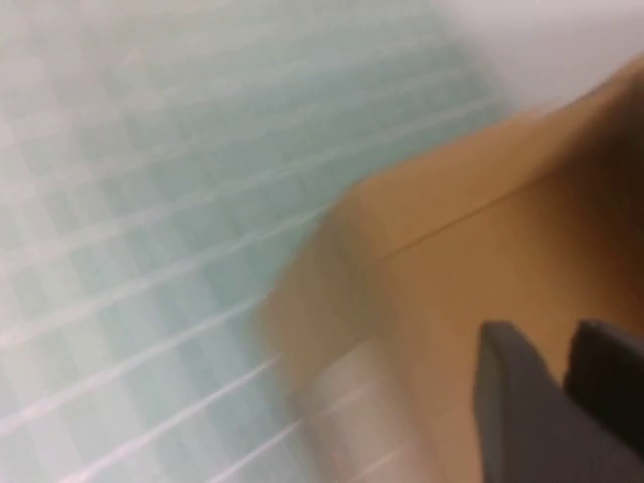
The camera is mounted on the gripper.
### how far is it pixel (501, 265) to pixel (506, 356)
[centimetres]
32.5 centimetres

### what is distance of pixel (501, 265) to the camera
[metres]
0.405 metres

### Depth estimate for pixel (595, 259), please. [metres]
0.423 metres

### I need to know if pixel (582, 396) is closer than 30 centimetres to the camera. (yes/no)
Yes

